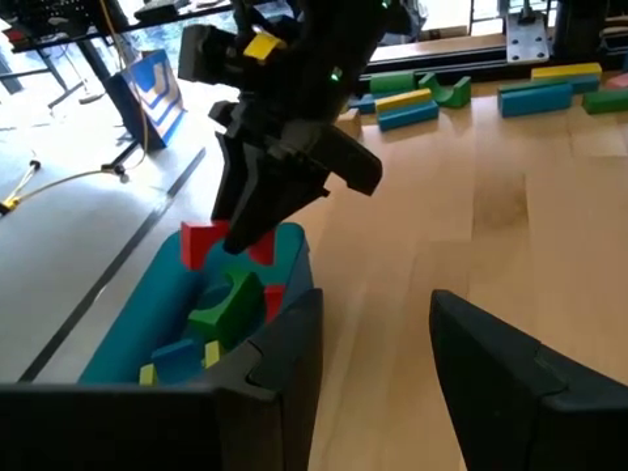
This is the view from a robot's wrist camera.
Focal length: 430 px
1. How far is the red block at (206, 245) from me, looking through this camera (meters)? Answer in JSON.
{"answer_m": 0.299}
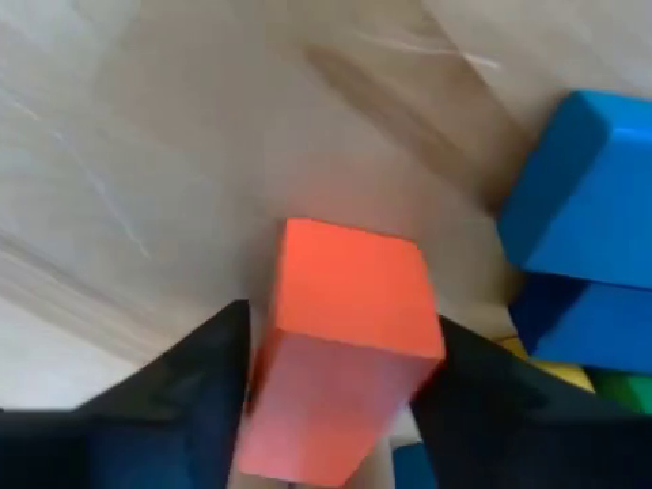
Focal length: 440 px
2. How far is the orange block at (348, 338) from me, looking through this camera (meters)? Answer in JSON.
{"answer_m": 0.076}
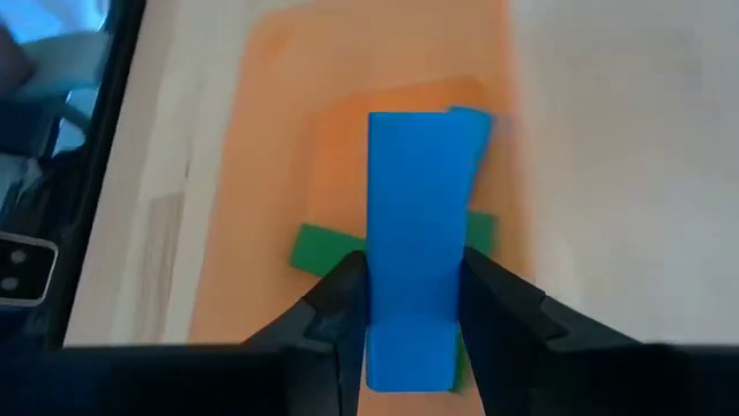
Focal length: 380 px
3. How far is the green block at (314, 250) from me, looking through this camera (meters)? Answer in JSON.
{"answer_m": 0.198}
